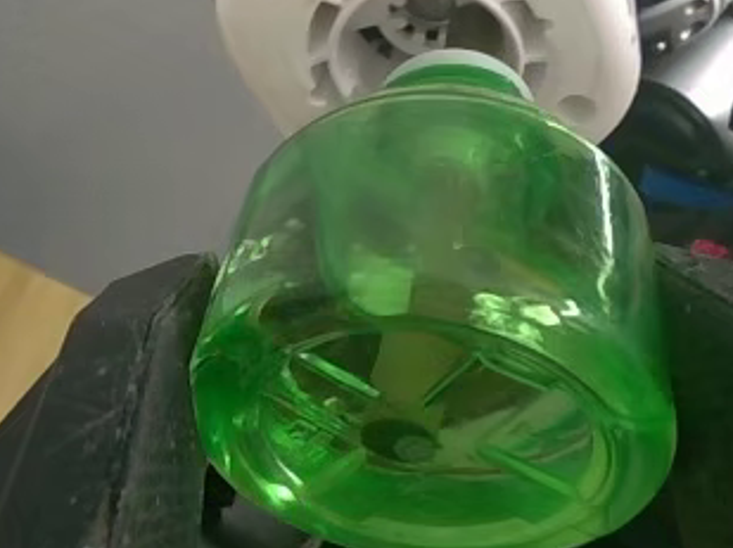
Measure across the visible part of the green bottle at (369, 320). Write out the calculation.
Real size ≈ 4.1 cm
Edges: (197, 344), (653, 282)
Size in the image = √((653 − 197)² + (344 − 282)²) = 460 px
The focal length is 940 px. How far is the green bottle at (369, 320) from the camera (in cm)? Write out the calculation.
Depth = focal length × real size / size in the image = 940 × 4.1 / 460 = 8.4 cm
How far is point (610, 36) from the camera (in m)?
0.12
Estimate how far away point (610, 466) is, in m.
0.08
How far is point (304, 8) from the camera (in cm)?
11.8
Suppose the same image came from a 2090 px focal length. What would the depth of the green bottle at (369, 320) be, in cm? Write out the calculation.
Depth = focal length × real size / size in the image = 2090 × 4.1 / 460 = 18.6 cm
